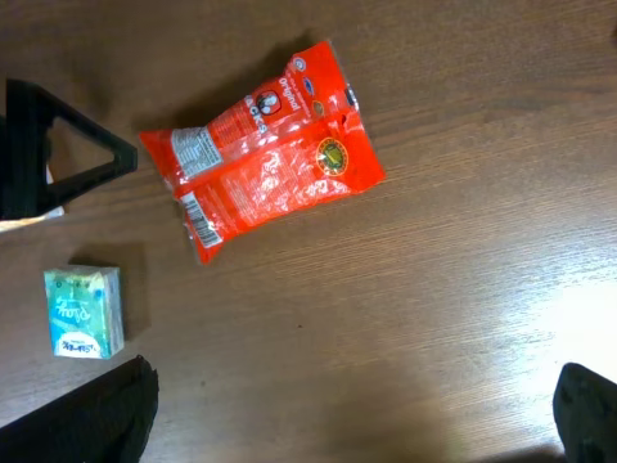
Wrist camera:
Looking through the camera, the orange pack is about 0.307 m away.
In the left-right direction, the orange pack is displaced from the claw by 0.057 m left.
